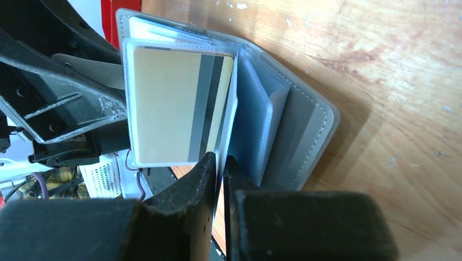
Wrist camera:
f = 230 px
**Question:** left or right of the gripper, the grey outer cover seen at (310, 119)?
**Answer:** right

